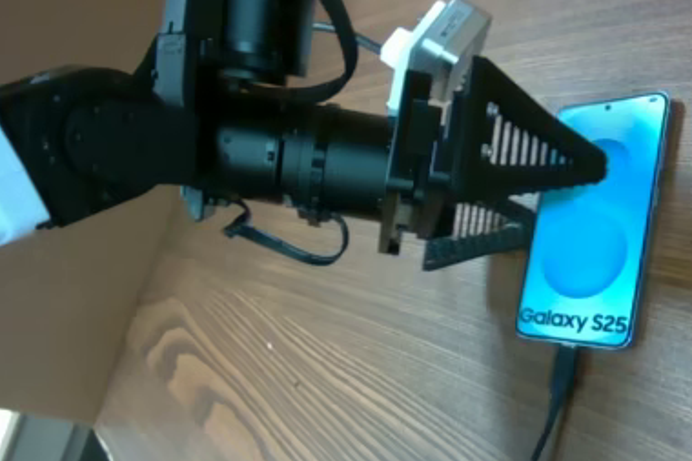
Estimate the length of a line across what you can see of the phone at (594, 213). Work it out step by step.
Real span ≈ 14.4 cm
Endpoints: (573, 341), (613, 100)
Span in pixels = √((613 - 573)² + (341 - 100)²) = 244 px
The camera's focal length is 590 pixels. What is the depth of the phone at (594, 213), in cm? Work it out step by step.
Distance from the camera = focal length · real span / span in pixels = 590 · 14.4 / 244 = 34.8 cm
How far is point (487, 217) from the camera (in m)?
0.374
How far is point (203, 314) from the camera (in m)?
0.697
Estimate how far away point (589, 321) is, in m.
0.319
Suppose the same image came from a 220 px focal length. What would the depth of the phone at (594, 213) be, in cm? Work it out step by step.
Distance from the camera = focal length · real span / span in pixels = 220 · 14.4 / 244 = 13.0 cm
